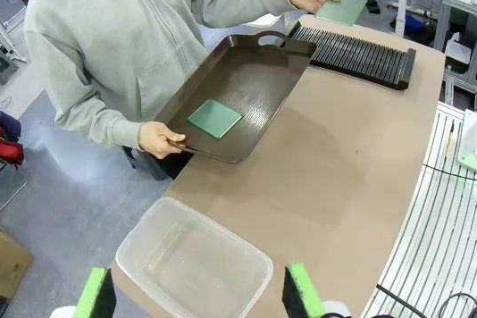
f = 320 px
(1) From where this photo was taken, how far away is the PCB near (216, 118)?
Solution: 75.9 centimetres.
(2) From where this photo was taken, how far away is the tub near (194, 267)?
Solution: 76.1 centimetres.
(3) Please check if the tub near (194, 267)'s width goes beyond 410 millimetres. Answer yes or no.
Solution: No.
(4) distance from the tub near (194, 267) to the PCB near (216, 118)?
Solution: 36.4 centimetres.
